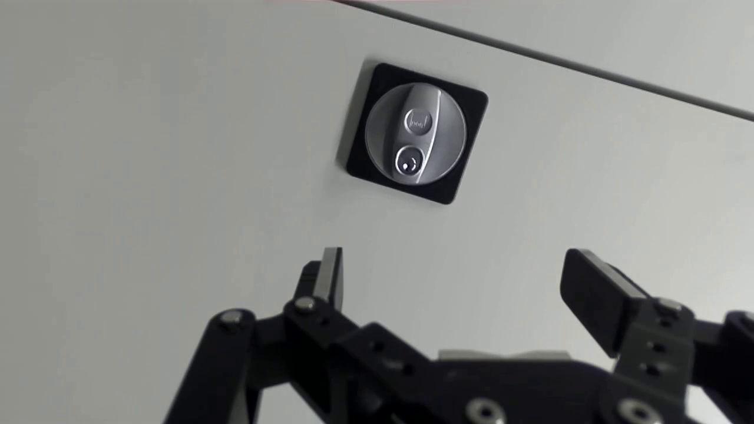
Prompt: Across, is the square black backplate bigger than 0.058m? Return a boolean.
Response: true

